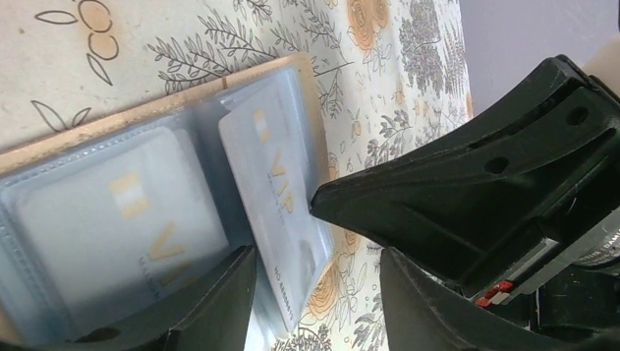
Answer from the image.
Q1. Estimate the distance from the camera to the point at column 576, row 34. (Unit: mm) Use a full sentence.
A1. The point at column 576, row 34 appears at a camera distance of 586mm.

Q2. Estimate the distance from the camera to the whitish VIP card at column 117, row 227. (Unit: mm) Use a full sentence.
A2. The whitish VIP card at column 117, row 227 appears at a camera distance of 112mm.

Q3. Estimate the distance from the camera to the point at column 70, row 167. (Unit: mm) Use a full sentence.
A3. The point at column 70, row 167 appears at a camera distance of 105mm.

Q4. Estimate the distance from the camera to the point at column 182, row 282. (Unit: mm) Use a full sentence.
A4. The point at column 182, row 282 appears at a camera distance of 127mm.

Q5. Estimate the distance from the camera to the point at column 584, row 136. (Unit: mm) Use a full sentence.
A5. The point at column 584, row 136 appears at a camera distance of 149mm.

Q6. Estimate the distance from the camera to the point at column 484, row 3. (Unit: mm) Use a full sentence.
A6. The point at column 484, row 3 appears at a camera distance of 622mm.

